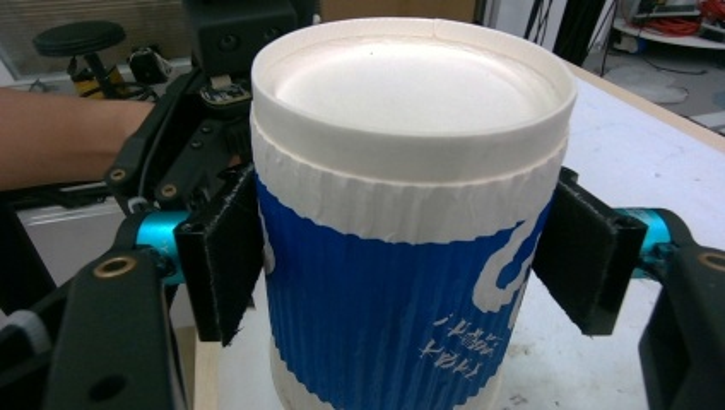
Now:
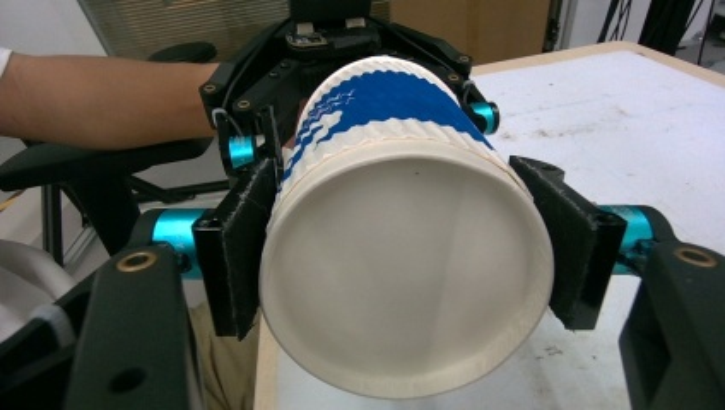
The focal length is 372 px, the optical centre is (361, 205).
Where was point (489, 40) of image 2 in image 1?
hidden
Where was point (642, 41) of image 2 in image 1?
[555, 50]
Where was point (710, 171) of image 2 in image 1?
[637, 193]
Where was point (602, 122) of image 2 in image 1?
hidden
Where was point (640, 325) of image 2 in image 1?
on the gripper
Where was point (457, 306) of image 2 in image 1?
out of view
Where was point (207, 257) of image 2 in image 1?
on the gripper
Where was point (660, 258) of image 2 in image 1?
on the gripper
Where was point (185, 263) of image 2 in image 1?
on the gripper
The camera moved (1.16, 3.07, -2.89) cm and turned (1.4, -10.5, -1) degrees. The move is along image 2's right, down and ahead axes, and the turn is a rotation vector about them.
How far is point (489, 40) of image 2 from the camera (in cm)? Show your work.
In image 1: hidden, so can't triangulate
Estimated depth ≈ 180.8 cm
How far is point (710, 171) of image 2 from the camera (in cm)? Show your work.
In image 1: (637, 193)
Lens distortion: small
Without the rotation = (637, 193) rotated by (-1.4, 10.5, 1) degrees = (761, 207)
Shift in x = 761 - 710 = 51 px
Pixels from centre = 761 - 361 = 400 px
Depth = (focal length · move right - pixels from centre · move ahead) / shift = (372 · 1.16 - 400 · (-2.89)) / 51 = (431.52 - (-1156)) / 51 = 1587.52 / 51 = 31.1 cm
